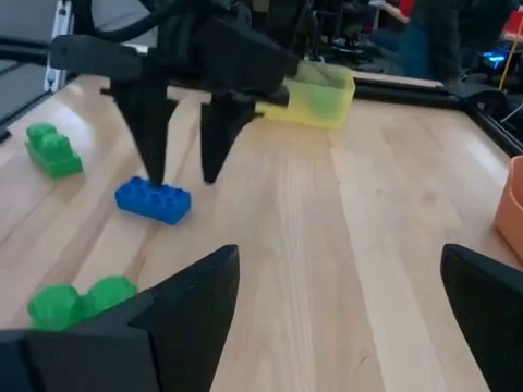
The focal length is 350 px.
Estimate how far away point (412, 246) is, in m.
0.358
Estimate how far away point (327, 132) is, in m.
0.544
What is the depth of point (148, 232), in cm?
32.3
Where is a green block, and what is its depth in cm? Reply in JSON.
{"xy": [48, 146], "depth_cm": 35.5}
